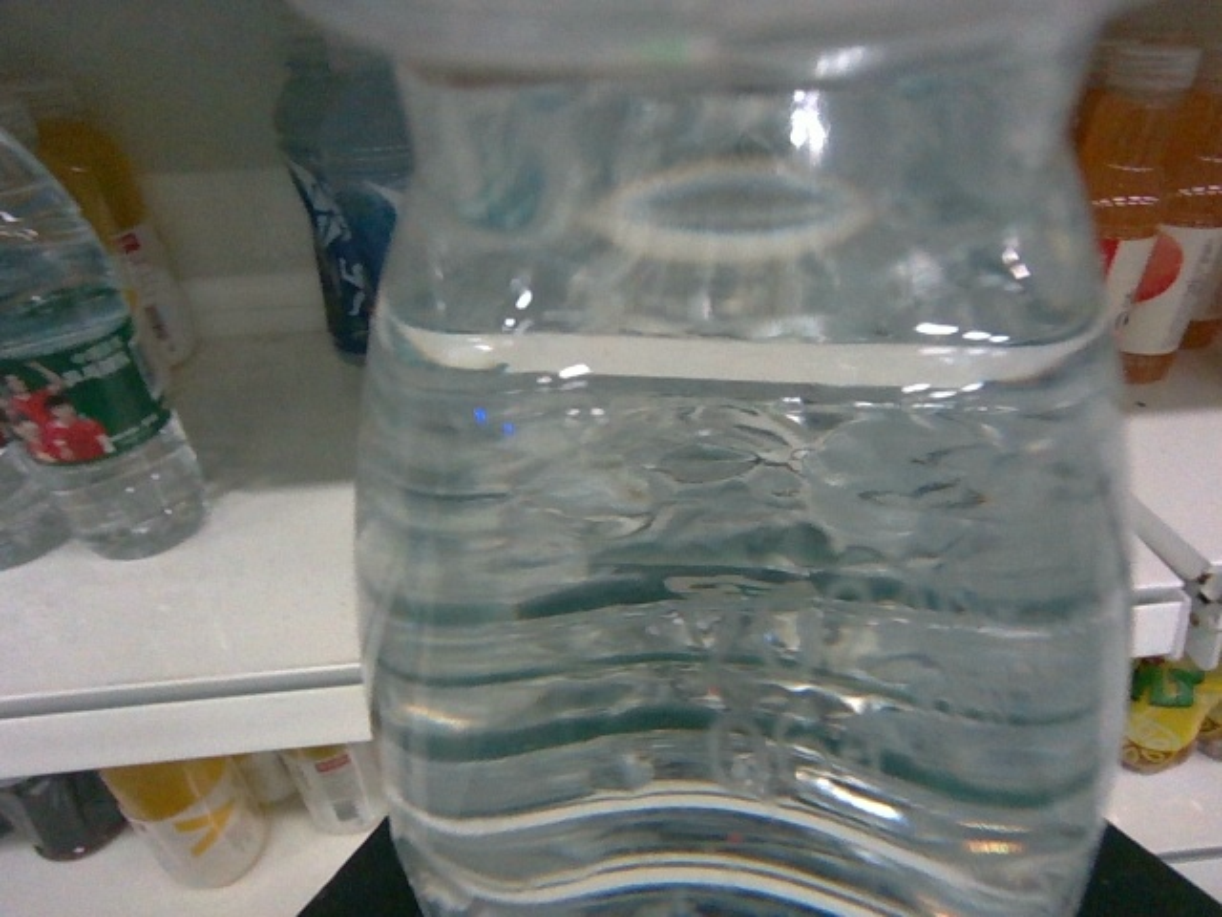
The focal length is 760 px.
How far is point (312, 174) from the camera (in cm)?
45.5
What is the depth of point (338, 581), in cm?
36.4
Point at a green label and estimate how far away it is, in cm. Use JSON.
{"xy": [83, 402], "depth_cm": 32.3}
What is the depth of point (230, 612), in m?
0.350
